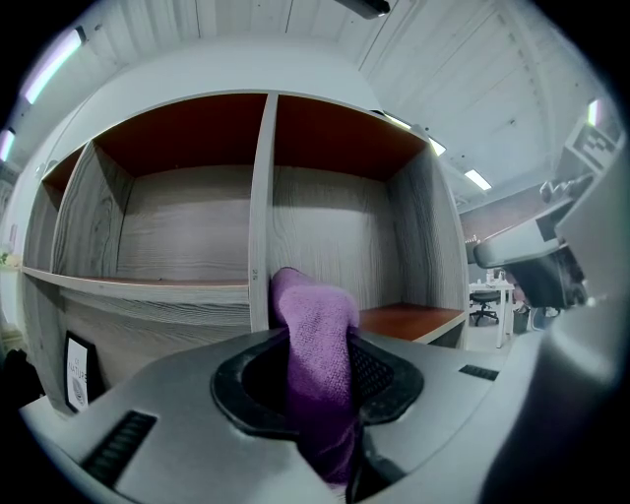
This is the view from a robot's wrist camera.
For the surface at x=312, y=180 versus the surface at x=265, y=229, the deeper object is the surface at x=312, y=180.
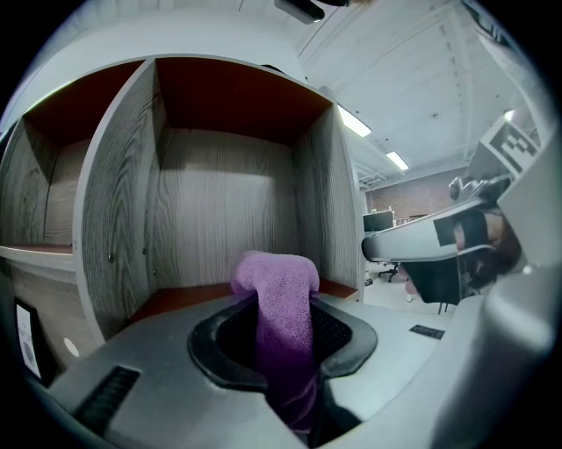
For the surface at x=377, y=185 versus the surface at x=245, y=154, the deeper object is the surface at x=377, y=185.
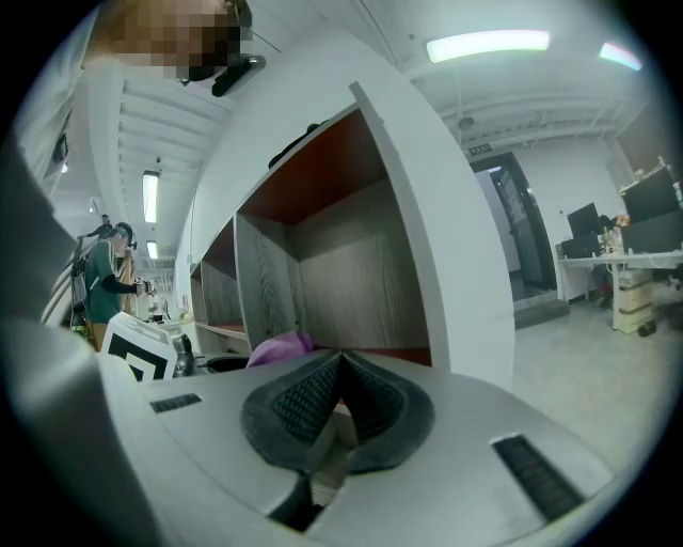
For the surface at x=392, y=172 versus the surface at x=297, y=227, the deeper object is the surface at x=297, y=227.
